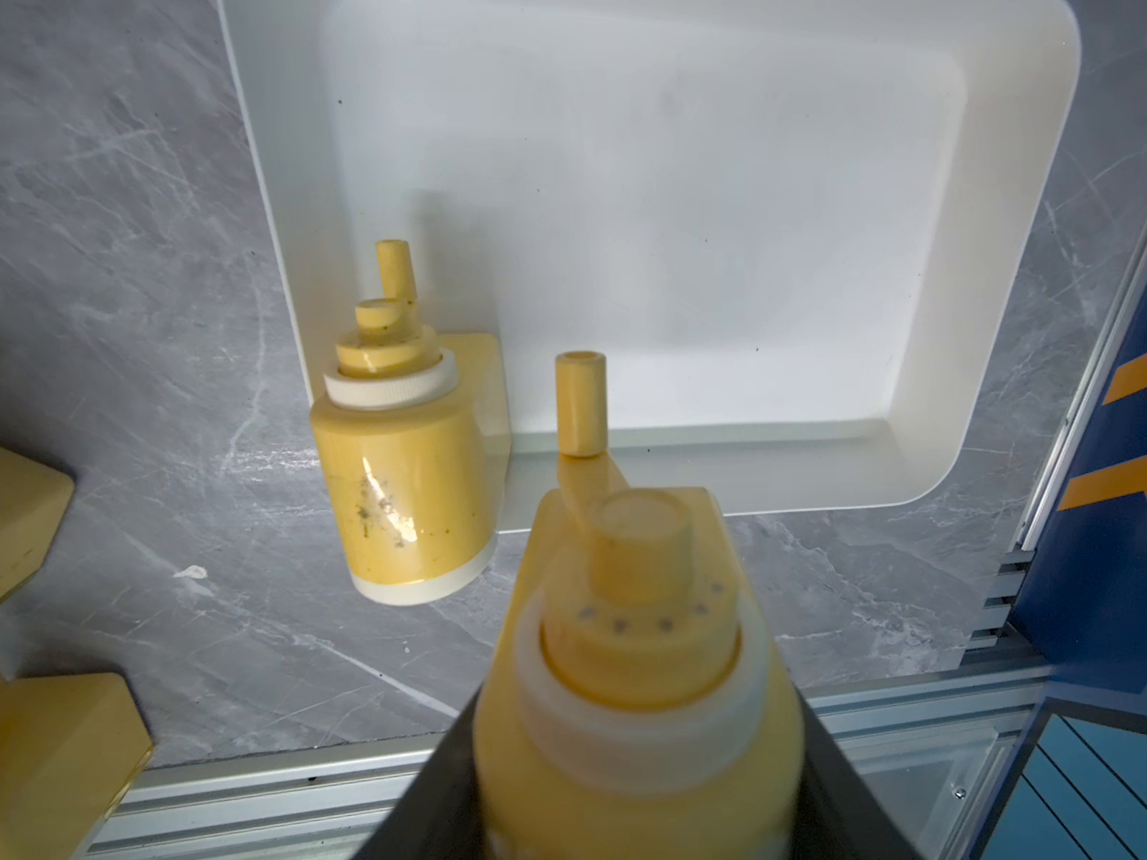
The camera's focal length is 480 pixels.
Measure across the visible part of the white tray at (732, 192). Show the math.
Actual span ~ 27.3 cm
Opposite edges: (281, 265), (1016, 265)
Apparent span = 1016 - 281 = 735 px
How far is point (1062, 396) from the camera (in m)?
0.280
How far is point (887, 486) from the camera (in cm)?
23.7
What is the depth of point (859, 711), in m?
0.363
